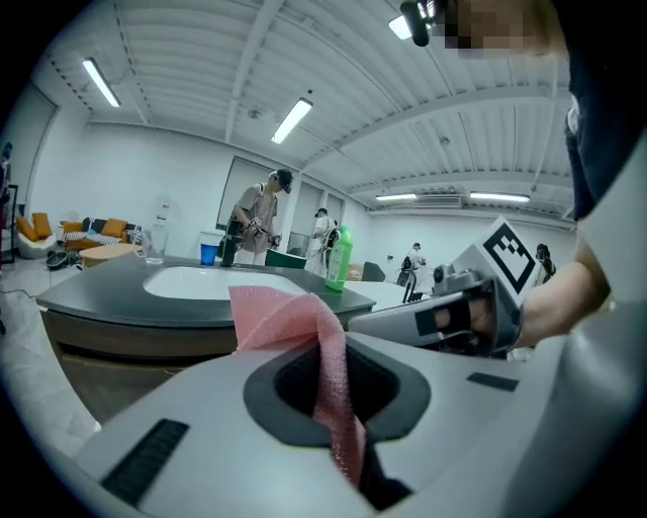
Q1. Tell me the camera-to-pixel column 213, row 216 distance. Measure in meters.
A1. 2.81 m

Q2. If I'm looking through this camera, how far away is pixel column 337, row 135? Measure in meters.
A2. 2.29 m

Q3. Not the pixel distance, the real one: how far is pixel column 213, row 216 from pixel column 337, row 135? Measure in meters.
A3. 2.96 m

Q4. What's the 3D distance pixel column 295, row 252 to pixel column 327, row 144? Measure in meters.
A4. 2.80 m

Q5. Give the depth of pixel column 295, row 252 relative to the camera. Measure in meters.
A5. 4.24 m

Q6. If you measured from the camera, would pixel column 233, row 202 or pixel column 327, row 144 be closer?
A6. pixel column 327, row 144

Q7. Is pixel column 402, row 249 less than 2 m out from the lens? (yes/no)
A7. no

